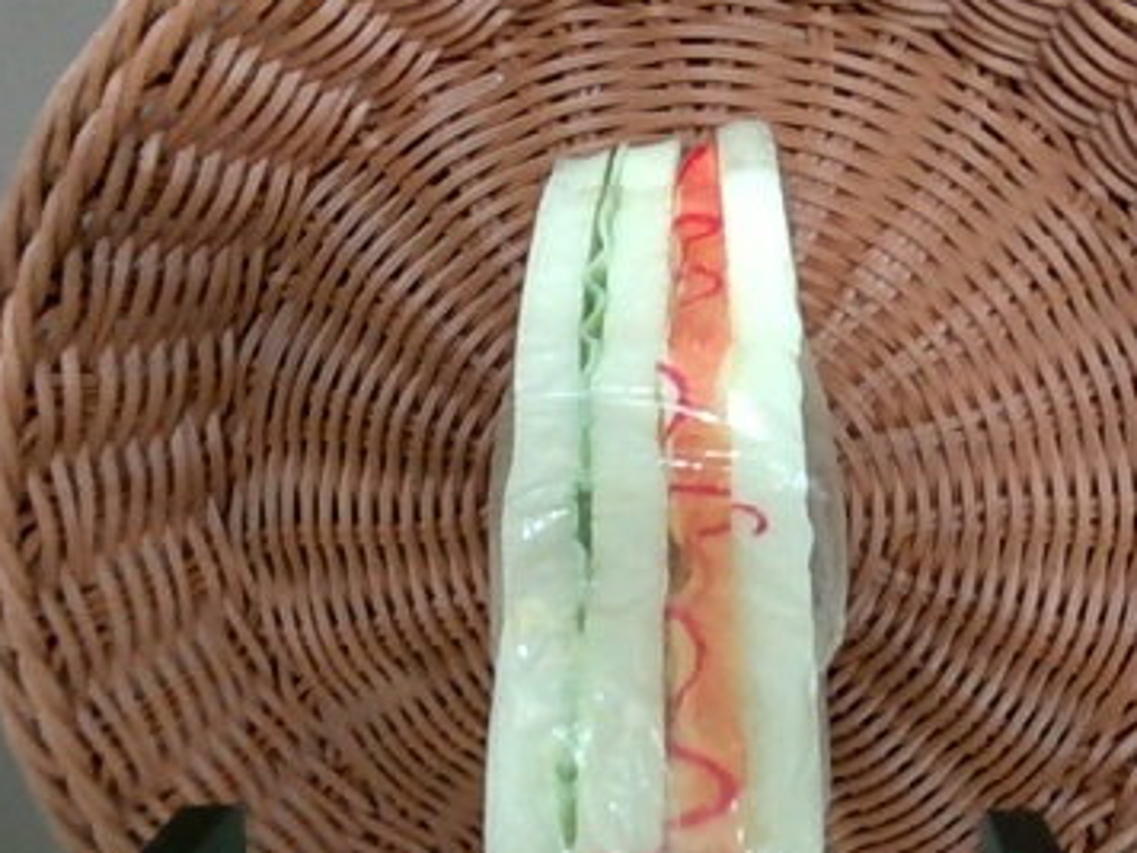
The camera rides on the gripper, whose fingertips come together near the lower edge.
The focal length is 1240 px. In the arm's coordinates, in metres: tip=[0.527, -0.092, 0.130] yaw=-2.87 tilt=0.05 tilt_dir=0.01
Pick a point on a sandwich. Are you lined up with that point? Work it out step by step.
Sandwich: at (656, 608)
Spot straight below the gripper: (627, 809)
Offset right in the image ≈ 0.002 m
Offset up in the image ≈ 0.022 m
Image right, in the arm's axes = (cos(yaw), sin(yaw)) = (cos(-2.87), sin(-2.87)) = (-0.963, -0.268)
Image up, in the arm's axes = (-sin(yaw), cos(yaw)) = (0.268, -0.963)
Move = offset right × image right + offset up × image up = 0.002 × (-0.963, -0.268) + 0.022 × (0.268, -0.963) = (0.004, -0.022) m
Target = tip + move = (0.527, -0.092) + (0.004, -0.022) = (0.531, -0.114) m
Distance to move = √(0.004² + (-0.022)²) = 0.022 m
Lined up (within 0.02 m)? 0.022 ≥ 0.02, so no
